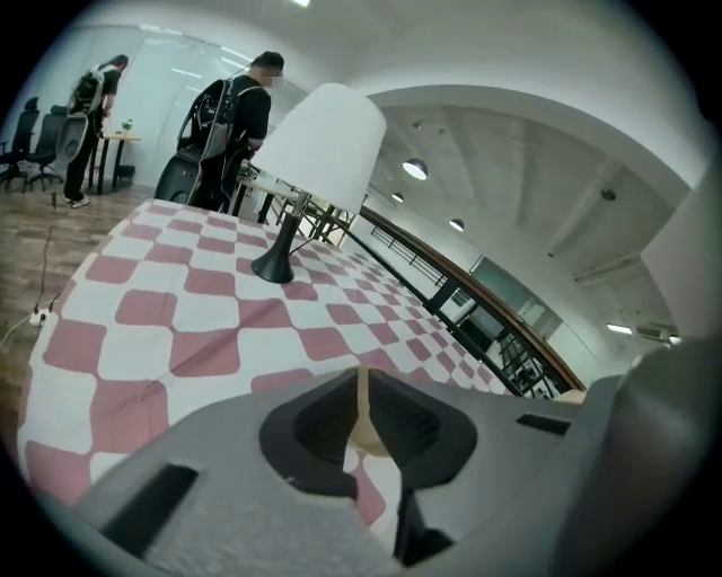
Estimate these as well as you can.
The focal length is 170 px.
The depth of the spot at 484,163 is 2.749 m.
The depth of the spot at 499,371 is 0.576 m.
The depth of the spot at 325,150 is 0.196 m.
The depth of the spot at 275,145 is 0.185 m.
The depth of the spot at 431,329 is 0.578 m.
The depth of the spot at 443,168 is 3.850 m.
